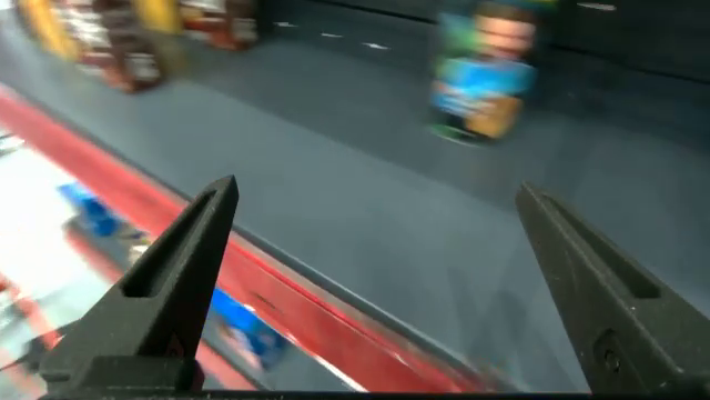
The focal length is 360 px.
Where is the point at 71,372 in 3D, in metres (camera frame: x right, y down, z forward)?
(-0.047, 0.029, 0.060)

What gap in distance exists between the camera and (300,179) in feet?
1.013

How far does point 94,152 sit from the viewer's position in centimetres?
33.9

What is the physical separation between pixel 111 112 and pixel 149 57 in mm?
73

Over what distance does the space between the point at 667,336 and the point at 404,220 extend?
0.213m

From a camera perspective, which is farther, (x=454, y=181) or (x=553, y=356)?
(x=454, y=181)

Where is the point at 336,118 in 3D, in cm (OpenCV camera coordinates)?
(-1.9, -8.4, 37.8)

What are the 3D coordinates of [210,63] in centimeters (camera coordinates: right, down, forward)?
(-18.5, -17.2, 46.3)

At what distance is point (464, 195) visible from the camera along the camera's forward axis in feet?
0.990

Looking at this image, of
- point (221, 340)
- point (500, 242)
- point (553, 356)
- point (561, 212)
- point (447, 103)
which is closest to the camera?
point (561, 212)

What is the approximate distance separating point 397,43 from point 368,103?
10.4cm

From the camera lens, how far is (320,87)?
426mm

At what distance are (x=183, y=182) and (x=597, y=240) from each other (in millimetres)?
296

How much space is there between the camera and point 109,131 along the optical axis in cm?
35.2

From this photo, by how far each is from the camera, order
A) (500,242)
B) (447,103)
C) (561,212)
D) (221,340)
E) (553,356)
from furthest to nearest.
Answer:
1. (221,340)
2. (447,103)
3. (500,242)
4. (553,356)
5. (561,212)

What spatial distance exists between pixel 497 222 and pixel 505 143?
0.363 ft

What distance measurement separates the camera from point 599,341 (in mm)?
81

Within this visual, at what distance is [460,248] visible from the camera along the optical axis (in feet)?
0.855

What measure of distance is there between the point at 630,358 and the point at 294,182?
0.260m

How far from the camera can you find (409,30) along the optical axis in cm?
43.0

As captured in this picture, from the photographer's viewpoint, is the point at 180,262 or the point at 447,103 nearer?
the point at 180,262

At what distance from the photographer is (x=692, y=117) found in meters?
0.340

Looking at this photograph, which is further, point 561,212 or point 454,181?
point 454,181
